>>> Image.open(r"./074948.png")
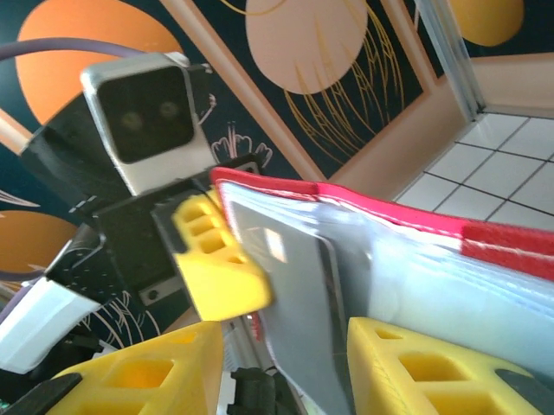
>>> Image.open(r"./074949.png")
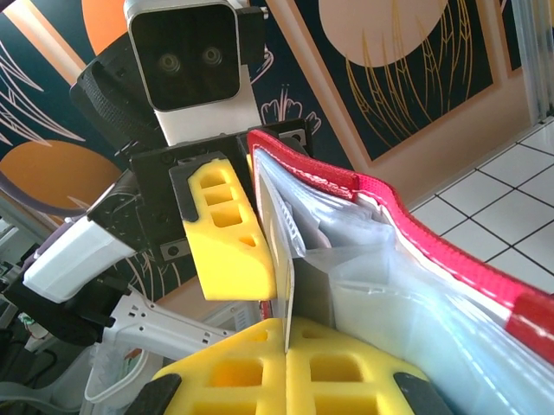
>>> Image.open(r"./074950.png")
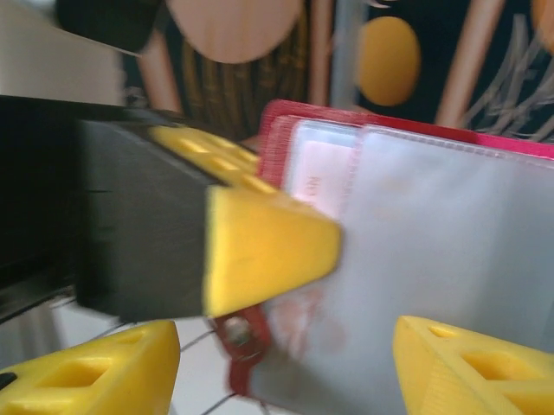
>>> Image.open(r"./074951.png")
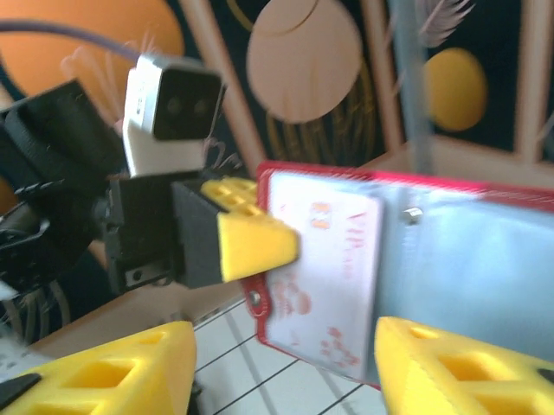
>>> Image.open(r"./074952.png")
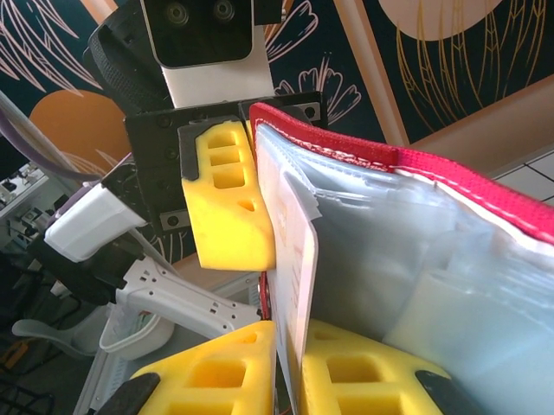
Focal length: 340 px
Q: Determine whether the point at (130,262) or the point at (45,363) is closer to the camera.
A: point at (130,262)
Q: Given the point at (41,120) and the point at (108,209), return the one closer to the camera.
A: point at (108,209)
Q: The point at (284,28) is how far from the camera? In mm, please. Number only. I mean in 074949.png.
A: 597
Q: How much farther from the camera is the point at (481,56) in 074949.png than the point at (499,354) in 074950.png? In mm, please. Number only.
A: 631
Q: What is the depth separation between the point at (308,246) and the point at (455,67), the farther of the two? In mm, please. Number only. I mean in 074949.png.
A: 617
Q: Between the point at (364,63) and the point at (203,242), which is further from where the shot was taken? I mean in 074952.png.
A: point at (364,63)
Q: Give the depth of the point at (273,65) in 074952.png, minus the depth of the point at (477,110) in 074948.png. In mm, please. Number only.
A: -236
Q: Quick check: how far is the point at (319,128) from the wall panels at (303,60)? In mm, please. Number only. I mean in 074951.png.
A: 147
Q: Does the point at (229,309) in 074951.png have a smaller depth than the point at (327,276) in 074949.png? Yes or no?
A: No.
